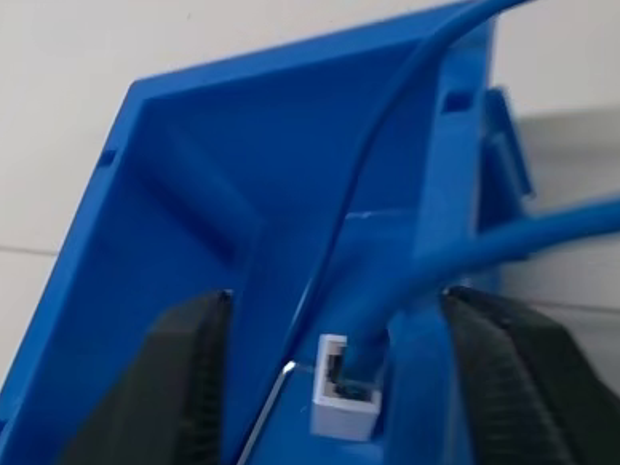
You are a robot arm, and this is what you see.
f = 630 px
> Find the depth of the spot at [96, 251].
(A) 359 mm
(B) 192 mm
B
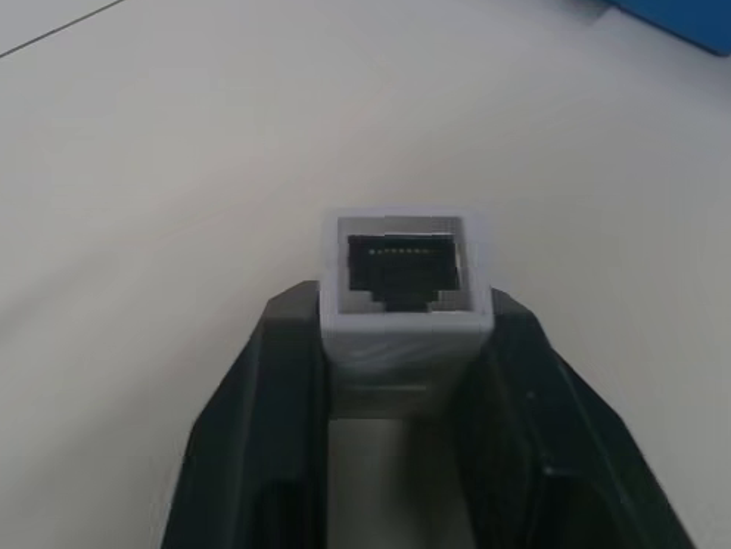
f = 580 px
> Find the depth of the spot at [438, 239].
(A) 75 mm
(B) 200 mm
(C) 46 mm
(D) 123 mm
A
